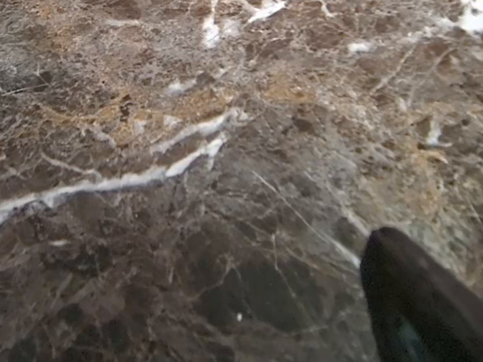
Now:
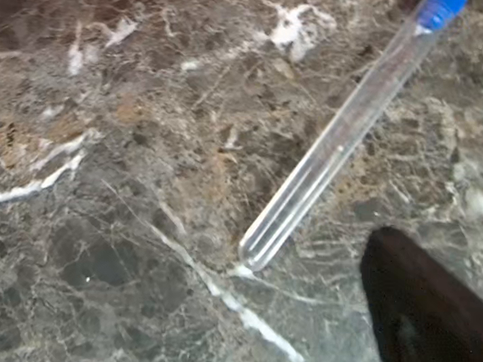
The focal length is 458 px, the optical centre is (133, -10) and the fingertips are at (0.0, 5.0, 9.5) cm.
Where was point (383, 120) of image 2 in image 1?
out of view
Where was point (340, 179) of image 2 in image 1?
out of view
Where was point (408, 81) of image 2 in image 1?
out of view
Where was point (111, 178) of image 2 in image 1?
[267, 171]
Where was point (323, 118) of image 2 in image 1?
out of view
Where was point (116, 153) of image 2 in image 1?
[271, 140]
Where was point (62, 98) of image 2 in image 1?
[195, 72]
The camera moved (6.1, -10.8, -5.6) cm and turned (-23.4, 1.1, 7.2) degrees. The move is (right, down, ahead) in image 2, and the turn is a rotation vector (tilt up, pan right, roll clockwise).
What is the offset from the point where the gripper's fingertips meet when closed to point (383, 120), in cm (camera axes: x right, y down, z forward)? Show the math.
Match in image 1: out of view, so can't triangulate
Estimated depth ≈ 22.5 cm
Right of the camera ≈ 12.3 cm
Down from the camera ≈ 6.0 cm
Offset = (right, down, depth) − fingertips = (12.3, 6.0, 22.5) − (0.0, 5.0, 9.5) = (12.3, 1.0, 13.0) cm
Would the fingertips close on that exact spot? no
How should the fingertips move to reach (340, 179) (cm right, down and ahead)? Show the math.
Match in image 1: out of view, so can't triangulate
Estimated depth ≈ 22.1 cm
Right of the camera ≈ 10.0 cm
Down from the camera ≈ 8.6 cm
Offset = (right, down, depth) − fingertips = (10.0, 8.6, 22.1) − (0.0, 5.0, 9.5) = (10.0, 3.6, 12.6) cm
Would the fingertips close on that exact spot? no
